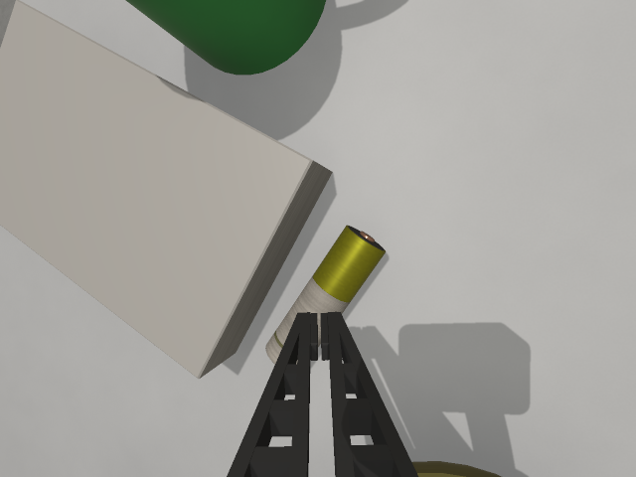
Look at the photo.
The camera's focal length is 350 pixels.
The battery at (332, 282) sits 148 millimeters from the camera.
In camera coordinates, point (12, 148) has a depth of 178 millimeters.
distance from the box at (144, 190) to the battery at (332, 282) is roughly 94 millimeters
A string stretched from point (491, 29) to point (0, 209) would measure 253 millimeters.
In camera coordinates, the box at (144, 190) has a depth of 157 millimeters.
